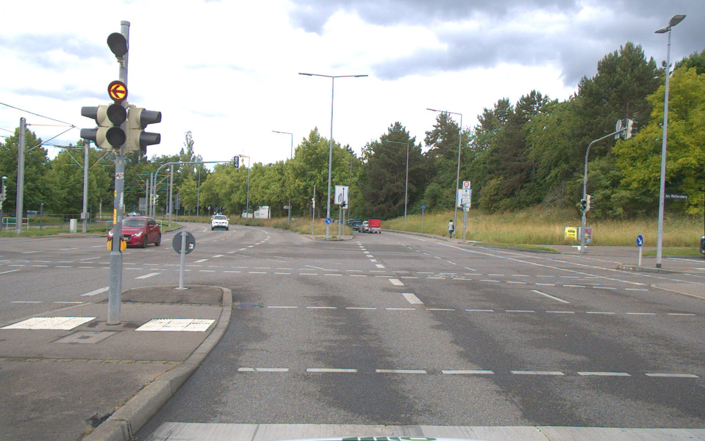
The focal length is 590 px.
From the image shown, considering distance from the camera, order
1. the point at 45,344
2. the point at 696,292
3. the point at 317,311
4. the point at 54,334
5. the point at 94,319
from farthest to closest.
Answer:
the point at 696,292 → the point at 317,311 → the point at 94,319 → the point at 54,334 → the point at 45,344

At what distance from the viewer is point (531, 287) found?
45.0 feet

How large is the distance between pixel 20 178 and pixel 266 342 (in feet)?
231

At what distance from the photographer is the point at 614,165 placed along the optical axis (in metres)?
50.1

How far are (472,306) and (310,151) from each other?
173 feet

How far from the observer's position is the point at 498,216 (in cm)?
6607

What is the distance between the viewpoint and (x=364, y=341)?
7475mm

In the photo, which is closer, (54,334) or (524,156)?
(54,334)

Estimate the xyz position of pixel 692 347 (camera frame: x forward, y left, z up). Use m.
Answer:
(7.34, -4.14, -1.54)

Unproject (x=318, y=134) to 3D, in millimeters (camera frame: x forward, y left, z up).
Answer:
(63542, 4314, 8421)

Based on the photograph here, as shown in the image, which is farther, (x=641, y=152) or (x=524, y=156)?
(x=524, y=156)

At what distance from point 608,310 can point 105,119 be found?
861 cm

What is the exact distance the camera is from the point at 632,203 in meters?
49.3

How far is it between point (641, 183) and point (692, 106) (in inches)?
368

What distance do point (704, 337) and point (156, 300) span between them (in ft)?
27.7

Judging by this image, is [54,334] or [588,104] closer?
[54,334]

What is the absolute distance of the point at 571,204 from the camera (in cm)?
5408

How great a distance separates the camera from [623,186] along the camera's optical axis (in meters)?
49.0

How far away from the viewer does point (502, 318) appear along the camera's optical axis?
30.7 feet

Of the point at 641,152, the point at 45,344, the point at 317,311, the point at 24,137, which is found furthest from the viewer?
the point at 24,137

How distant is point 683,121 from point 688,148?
216 centimetres

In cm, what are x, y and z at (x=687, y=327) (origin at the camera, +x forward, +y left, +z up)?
(880, -489, -157)

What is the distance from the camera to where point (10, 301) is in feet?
33.3
